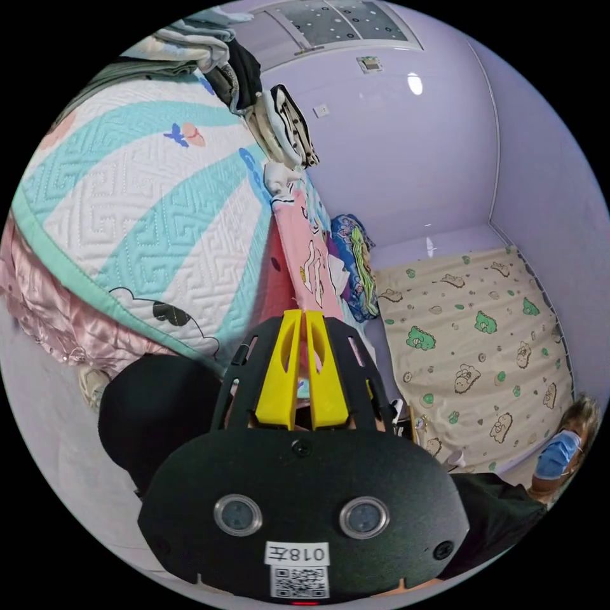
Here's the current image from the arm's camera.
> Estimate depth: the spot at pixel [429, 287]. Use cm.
Measured from the camera, the spot at pixel [429, 287] is 184.5 cm away.
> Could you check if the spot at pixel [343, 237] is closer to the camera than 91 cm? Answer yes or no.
no
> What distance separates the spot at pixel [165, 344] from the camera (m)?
The camera sees the spot at pixel [165, 344] at a depth of 0.197 m.
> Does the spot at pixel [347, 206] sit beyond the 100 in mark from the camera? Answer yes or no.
no
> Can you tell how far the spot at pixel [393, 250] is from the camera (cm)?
In camera coordinates, the spot at pixel [393, 250] has a depth of 241.1 cm.
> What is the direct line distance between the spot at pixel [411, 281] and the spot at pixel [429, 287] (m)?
In the real scene, the spot at pixel [411, 281] and the spot at pixel [429, 287] are separated by 0.237 m, point to point.
